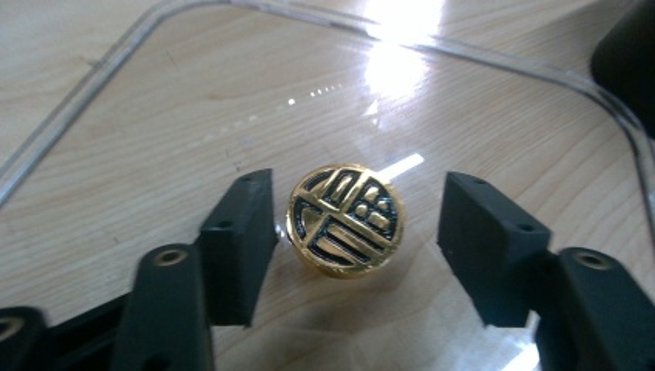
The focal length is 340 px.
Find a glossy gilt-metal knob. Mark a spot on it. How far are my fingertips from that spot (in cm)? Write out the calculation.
Where the fingertips would meet: pixel (356, 208), depth ≈ 11.4 cm
Glossy gilt-metal knob: pixel (345, 212), depth ≈ 9.3 cm
Forward = object depth - fingertip depth = 9.3 - 11.4 = -2.1 cm
Right of the fingertips ≈ -0.5 cm
Down from the fingertips ≈ 0.0 cm
Total distance = sqrt(forward^2 + right^2 + down^2) = sqrt((-2.1)^2 + (-0.5)^2 + 0.0^2) = 2.2 cm
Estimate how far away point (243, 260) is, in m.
0.071
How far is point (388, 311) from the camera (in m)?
0.112
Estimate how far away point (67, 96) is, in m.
0.147
